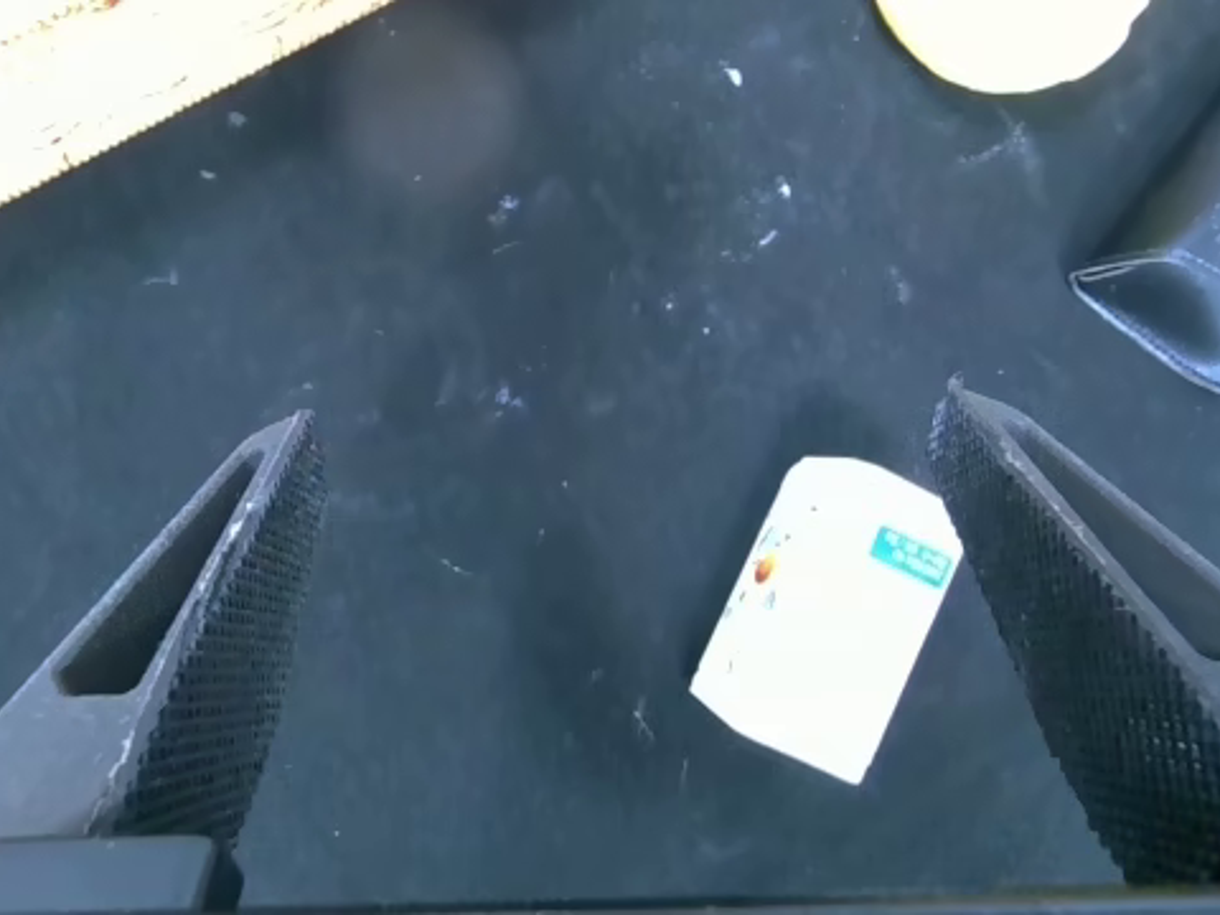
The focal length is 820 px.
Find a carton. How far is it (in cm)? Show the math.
Location: (832, 611)
Endpoints: (770, 746), (891, 474)
Size in the image = sqrt((891 - 770)**2 + (746 - 474)**2) = 298 px
True size ~ 7.8 cm
Distance = focal length * true size / size in the image = 820 * 7.8 / 298 = 21.5 cm
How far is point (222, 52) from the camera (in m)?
0.211
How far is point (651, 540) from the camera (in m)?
0.247
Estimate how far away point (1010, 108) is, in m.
0.262
